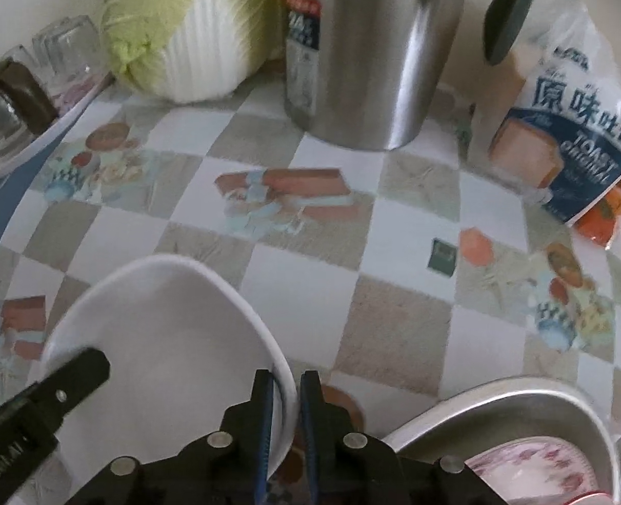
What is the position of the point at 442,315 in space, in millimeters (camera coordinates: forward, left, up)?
(184, -84, -37)

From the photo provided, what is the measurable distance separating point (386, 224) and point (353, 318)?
0.232ft

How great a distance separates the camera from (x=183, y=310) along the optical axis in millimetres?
136

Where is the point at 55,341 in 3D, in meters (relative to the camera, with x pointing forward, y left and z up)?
(0.103, 0.114, -0.036)

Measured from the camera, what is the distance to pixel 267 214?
208mm

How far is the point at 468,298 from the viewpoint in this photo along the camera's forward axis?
19.0 cm

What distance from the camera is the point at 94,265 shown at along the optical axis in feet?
0.607

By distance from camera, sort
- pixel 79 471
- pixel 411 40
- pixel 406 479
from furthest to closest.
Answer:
pixel 411 40
pixel 79 471
pixel 406 479

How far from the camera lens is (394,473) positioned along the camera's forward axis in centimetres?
5.7

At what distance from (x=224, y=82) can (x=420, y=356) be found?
25.3 centimetres

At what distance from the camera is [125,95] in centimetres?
27.2

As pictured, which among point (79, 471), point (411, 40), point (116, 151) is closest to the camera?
point (79, 471)

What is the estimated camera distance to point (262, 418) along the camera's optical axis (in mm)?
82

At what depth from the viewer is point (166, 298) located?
5.25 inches

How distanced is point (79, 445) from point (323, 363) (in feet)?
0.445

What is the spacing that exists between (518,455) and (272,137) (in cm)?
26.8

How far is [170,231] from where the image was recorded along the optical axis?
0.654 ft

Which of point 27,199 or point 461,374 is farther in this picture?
point 27,199

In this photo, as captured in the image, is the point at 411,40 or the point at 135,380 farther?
the point at 411,40

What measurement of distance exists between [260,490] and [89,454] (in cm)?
10.1

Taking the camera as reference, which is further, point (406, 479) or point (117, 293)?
point (117, 293)

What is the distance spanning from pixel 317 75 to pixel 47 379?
0.235m

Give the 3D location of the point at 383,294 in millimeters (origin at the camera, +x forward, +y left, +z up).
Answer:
(188, -45, -25)
